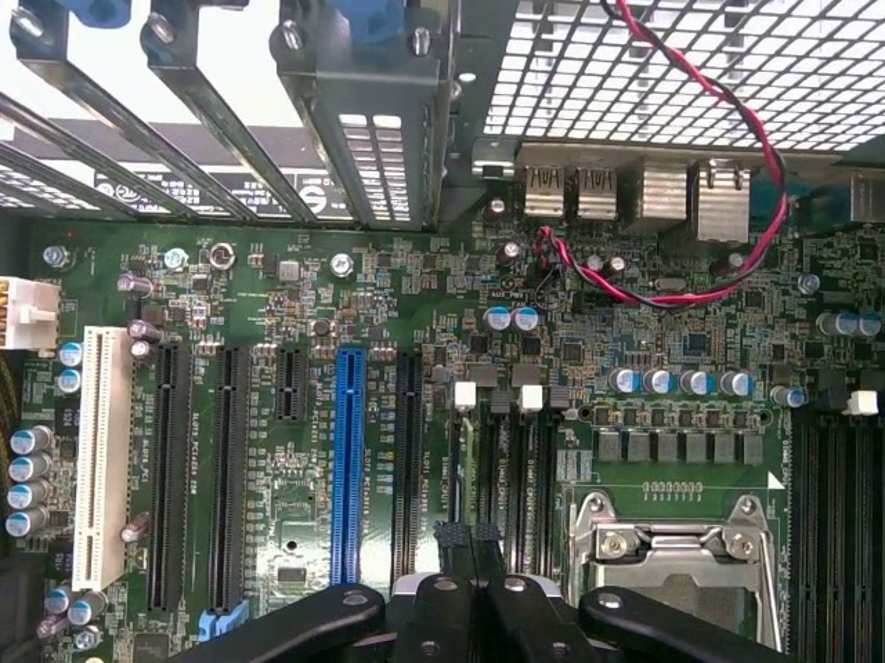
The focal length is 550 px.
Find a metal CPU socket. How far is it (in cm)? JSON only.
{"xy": [669, 553], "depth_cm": 18.8}
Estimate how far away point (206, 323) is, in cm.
19.2
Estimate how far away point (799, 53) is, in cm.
11.1
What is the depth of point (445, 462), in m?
0.193
